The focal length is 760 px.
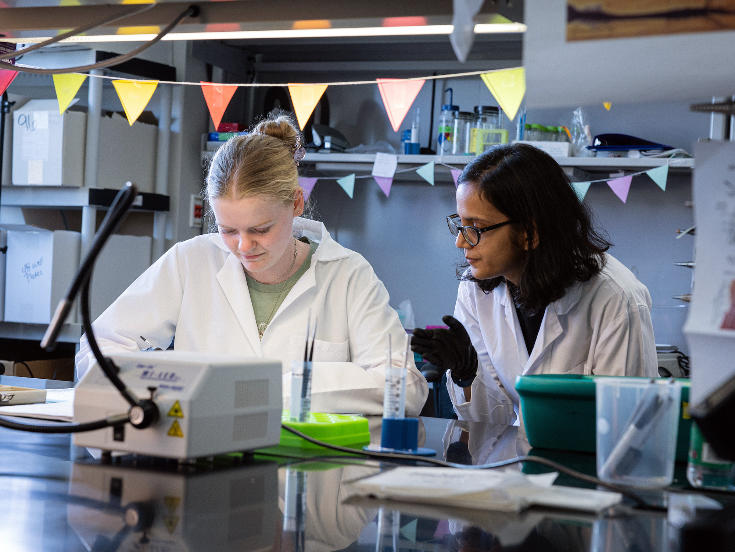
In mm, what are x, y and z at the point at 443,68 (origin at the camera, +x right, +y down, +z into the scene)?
(373, -1014, 3740)

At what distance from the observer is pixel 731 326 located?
57 centimetres

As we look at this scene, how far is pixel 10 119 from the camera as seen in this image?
325 centimetres

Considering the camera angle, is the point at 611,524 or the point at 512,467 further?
the point at 512,467

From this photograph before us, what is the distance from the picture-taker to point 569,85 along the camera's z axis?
0.68 metres

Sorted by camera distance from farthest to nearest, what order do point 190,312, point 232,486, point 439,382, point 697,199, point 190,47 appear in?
point 190,47 → point 439,382 → point 190,312 → point 232,486 → point 697,199

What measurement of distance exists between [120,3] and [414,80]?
1.12 m

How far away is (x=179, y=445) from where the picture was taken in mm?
926

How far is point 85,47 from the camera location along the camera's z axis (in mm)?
3294

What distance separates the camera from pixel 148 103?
3.65 metres

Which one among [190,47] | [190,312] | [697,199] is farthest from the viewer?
[190,47]

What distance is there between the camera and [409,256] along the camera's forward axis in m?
3.83

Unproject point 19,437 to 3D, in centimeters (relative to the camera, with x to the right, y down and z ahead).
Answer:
(-51, 24, 112)

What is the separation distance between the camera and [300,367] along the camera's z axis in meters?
1.16

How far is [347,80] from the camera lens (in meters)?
3.88

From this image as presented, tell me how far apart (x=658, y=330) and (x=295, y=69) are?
7.18 feet

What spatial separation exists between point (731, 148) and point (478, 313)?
1.42 meters

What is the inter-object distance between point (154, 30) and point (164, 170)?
8.34 feet

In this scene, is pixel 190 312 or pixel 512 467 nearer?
pixel 512 467

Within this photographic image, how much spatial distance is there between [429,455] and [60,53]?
9.55 ft

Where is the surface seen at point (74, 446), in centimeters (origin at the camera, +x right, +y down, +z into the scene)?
(-42, 24, 108)

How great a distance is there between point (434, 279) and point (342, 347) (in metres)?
2.04

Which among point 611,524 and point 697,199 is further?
point 611,524
